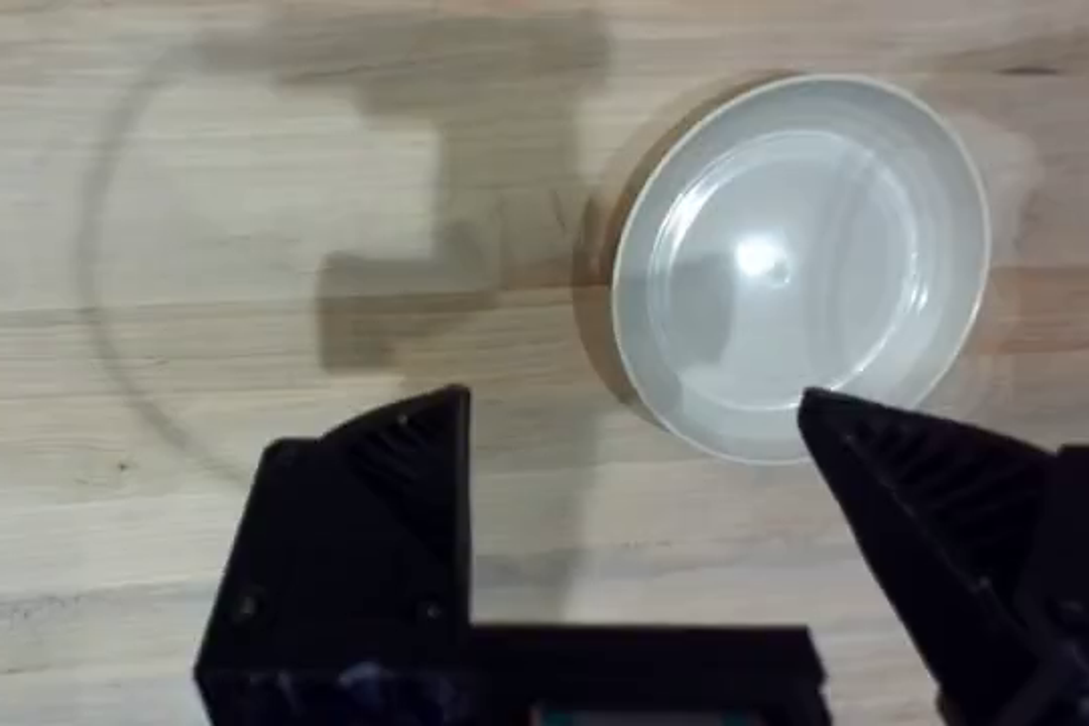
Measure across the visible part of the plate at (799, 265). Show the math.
Real span ≈ 18.8 cm
Edge pixels: (616, 345), (982, 181)
Span in pixels = √((982 - 616)² + (345 - 181)²) = 401 px
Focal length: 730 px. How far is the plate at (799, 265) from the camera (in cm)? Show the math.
Depth = focal length × real span / span in pixels = 730 × 18.8 / 401 = 34.2 cm
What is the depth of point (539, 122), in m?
0.318
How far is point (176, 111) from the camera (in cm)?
30.2
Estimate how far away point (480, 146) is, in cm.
31.8
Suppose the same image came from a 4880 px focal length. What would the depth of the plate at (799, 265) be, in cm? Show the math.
Depth = focal length × real span / span in pixels = 4880 × 18.8 / 401 = 228.8 cm
